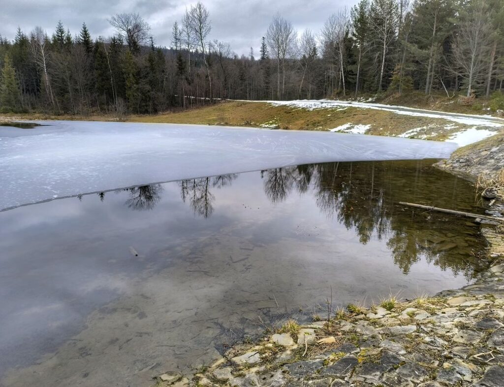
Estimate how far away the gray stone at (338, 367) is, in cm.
267.4
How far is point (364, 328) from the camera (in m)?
3.383
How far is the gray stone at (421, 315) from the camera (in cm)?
348.6
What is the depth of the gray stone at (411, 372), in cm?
248.7
